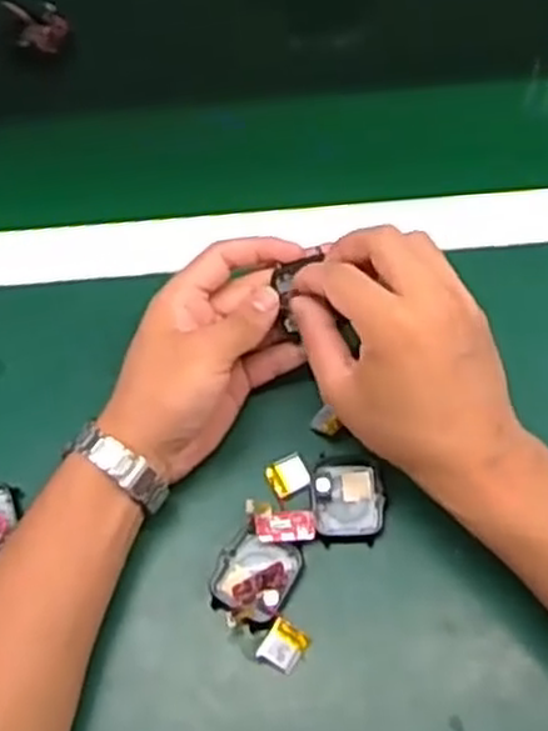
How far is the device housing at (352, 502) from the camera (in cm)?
47.5
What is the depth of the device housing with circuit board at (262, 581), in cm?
45.3
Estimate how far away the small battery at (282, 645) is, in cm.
44.2
